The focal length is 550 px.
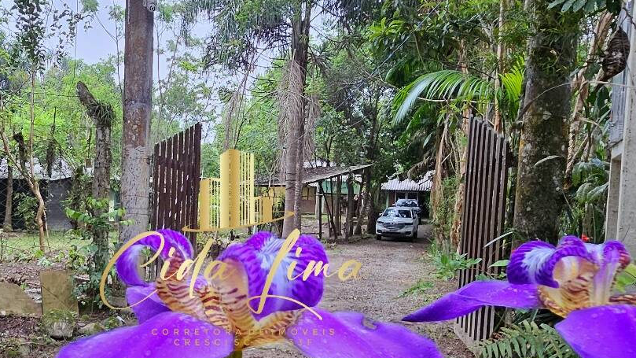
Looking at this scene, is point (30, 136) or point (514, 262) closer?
point (514, 262)

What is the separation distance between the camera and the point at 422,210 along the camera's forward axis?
71.7 feet

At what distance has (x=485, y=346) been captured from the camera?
312 cm

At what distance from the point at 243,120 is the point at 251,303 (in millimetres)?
14863

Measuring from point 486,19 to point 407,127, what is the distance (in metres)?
3.47

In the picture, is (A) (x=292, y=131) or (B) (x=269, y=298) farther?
(A) (x=292, y=131)

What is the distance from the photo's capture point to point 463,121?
839cm

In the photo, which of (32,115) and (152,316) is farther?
(32,115)

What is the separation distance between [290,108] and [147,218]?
640 centimetres

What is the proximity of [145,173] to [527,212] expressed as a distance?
3.47m

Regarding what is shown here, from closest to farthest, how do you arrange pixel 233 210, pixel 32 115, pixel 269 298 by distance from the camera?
pixel 269 298
pixel 32 115
pixel 233 210

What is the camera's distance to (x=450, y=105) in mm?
7619

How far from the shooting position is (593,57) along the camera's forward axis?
344cm

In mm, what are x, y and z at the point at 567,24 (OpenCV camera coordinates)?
(1469, -900, 3790)

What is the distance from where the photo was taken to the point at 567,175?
157 inches

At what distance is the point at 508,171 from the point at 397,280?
443 centimetres

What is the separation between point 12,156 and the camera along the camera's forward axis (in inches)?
346

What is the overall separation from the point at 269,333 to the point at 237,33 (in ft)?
43.8

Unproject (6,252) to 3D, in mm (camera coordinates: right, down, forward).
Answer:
(-5636, 1316, 9027)

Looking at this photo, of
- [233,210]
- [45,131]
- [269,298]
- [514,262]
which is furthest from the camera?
[45,131]

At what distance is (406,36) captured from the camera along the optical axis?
26.1 ft

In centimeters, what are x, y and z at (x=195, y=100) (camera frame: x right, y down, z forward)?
(-587, -348, 2528)

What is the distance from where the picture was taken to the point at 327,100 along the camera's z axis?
16013 mm
